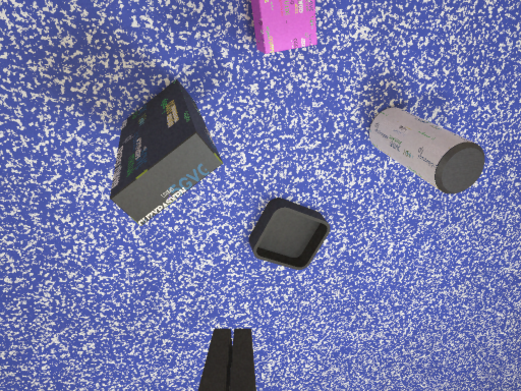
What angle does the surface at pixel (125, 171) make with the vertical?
about 0 degrees
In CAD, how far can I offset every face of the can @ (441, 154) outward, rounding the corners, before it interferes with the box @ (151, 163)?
about 20.9 centimeters
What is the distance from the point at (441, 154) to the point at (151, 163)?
about 26.1 centimeters
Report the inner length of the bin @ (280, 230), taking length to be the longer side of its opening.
about 7.6 centimeters
